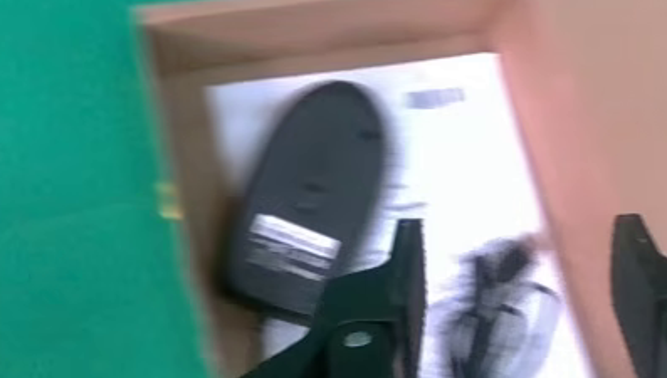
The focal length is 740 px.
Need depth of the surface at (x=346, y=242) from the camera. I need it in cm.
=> The camera is 31.3 cm from the surface at (x=346, y=242).
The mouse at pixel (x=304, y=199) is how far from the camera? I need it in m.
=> Its depth is about 0.315 m.
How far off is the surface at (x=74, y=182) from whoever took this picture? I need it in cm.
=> 32.6 cm.
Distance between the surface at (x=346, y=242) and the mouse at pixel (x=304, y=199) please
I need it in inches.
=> My estimate is 1.0 in.
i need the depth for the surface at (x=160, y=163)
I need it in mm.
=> About 332 mm from the camera.
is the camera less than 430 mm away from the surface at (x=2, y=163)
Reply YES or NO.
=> YES
